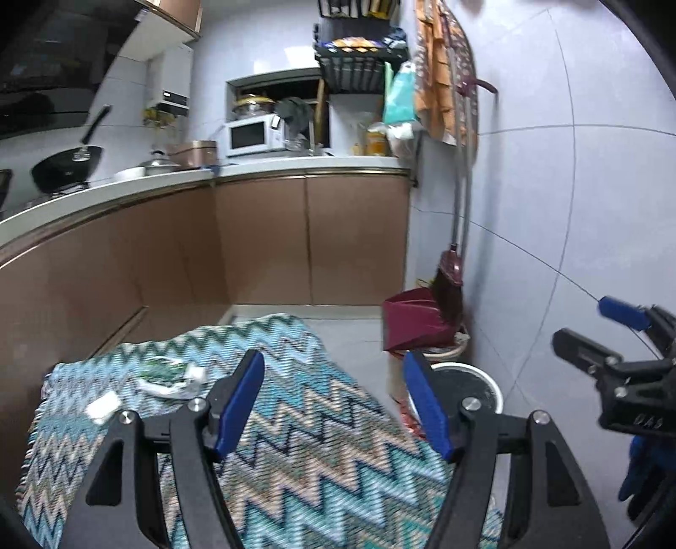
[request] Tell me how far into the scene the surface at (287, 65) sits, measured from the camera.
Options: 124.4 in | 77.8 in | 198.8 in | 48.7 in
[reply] 48.7 in
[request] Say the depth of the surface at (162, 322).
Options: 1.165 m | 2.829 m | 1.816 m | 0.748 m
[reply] 0.748 m
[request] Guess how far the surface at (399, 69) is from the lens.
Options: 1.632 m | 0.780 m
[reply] 0.780 m
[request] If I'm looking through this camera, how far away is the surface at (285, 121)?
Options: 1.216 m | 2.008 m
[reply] 1.216 m
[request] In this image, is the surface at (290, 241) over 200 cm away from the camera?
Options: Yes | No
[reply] No
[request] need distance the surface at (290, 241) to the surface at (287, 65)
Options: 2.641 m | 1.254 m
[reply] 1.254 m
